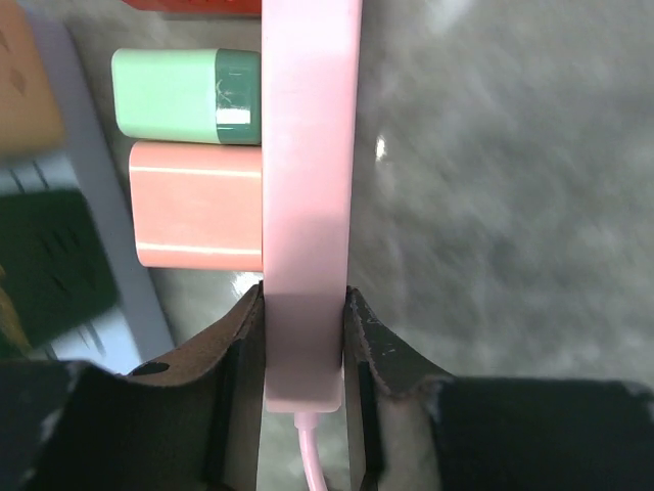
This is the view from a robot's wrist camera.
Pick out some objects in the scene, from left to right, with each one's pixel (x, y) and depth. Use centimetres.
- orange box: [31, 121]; 13.8 cm
- orange box: [195, 206]; 12.8 cm
- green plastic bottle: [207, 95]; 11.6 cm

